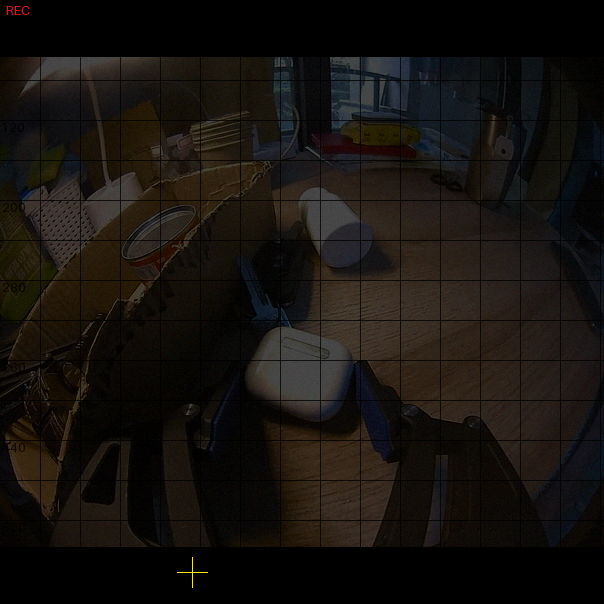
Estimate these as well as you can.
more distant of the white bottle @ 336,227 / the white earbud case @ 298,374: white bottle
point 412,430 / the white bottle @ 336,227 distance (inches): 5.0
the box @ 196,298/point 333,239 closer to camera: box @ 196,298
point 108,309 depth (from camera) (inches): 6.0
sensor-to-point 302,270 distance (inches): 6.6
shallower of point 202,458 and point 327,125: point 202,458
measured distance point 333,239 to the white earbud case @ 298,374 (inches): 3.8
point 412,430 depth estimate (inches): 2.5
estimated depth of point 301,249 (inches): 6.8
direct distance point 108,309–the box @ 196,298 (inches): 4.8
